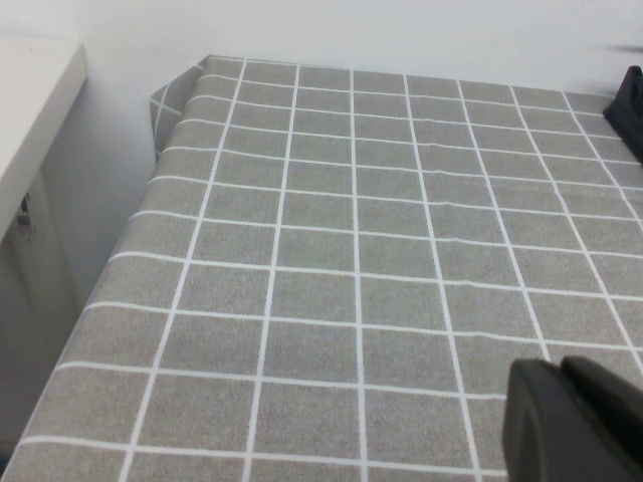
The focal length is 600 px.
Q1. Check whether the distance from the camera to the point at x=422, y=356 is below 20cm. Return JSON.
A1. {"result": false}

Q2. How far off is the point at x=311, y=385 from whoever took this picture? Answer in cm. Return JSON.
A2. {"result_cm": 29.5}

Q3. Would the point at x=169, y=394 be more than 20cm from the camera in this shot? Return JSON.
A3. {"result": true}

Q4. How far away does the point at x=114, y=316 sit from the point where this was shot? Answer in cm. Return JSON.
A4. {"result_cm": 31.7}

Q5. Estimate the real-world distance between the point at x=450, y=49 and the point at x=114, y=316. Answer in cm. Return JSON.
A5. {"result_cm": 39.7}

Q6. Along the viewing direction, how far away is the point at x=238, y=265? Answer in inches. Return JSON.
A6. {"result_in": 14.0}

